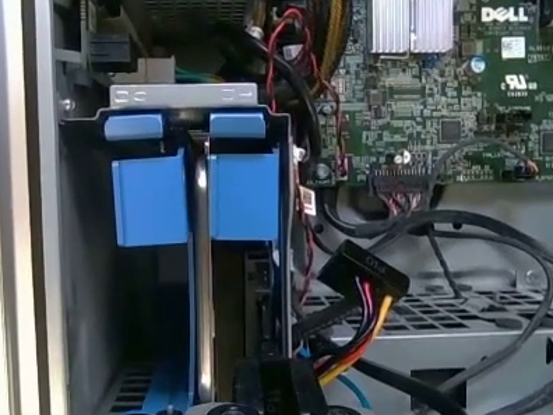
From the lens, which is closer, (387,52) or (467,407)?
(467,407)

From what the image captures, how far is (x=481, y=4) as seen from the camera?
31.2cm

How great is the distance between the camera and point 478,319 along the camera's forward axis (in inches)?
10.19

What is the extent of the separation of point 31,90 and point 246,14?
5.41 inches

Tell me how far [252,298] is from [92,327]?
0.224ft

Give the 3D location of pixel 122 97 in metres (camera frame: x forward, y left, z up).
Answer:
(0.162, 0.046, 0.033)

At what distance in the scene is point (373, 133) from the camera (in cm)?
30.9

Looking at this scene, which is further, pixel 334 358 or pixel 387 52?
pixel 387 52

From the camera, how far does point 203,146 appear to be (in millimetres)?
174

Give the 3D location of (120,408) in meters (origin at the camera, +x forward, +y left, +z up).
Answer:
(0.215, 0.062, -0.081)

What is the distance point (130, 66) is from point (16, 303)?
0.652 feet

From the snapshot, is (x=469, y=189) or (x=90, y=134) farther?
(x=469, y=189)

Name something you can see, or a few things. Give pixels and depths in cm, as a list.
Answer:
- disk (245, 192): 16.7 cm
- case wall (43, 225): 15.1 cm

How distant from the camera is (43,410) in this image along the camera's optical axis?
0.16m

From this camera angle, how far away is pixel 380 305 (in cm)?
16.7

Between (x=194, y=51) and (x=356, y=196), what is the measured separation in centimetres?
12.0

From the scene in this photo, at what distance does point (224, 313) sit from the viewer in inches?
6.85

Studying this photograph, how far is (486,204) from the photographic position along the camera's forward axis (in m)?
0.33
